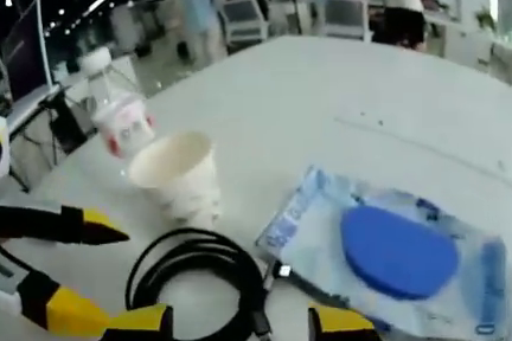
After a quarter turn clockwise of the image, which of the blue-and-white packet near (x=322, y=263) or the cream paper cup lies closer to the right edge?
the cream paper cup

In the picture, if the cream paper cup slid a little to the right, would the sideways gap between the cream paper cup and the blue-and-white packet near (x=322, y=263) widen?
no

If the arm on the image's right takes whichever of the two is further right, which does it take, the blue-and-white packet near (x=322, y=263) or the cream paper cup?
the blue-and-white packet

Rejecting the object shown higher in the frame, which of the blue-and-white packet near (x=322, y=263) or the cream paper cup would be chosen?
the blue-and-white packet

